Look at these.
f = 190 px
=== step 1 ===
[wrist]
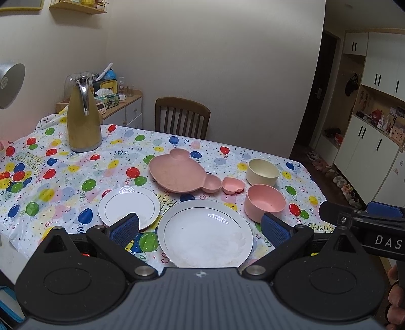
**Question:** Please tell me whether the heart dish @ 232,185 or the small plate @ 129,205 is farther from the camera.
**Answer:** the heart dish

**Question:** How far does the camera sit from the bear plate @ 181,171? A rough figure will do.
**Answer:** 59 cm

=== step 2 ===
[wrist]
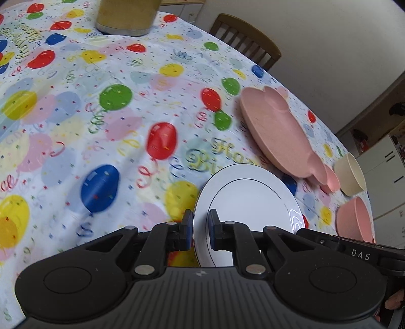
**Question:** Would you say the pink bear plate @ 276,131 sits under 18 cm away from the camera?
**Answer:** no

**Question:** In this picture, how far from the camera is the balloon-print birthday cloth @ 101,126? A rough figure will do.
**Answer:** 19 cm

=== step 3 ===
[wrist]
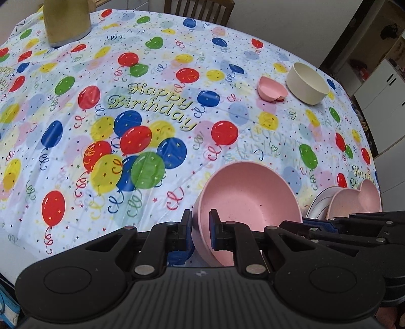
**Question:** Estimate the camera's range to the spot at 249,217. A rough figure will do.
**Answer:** 19 cm

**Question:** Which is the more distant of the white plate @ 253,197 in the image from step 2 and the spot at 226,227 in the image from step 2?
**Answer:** the white plate @ 253,197 in the image from step 2

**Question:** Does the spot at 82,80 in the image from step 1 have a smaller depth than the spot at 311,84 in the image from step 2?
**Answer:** yes

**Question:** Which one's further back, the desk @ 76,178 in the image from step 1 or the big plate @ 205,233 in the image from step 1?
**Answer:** the desk

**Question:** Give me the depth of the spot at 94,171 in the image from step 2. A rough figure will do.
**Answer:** 15 cm

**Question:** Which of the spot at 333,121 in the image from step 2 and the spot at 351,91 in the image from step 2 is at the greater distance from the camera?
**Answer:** the spot at 333,121 in the image from step 2

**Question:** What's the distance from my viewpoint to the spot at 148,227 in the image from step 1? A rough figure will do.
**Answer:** 39 cm

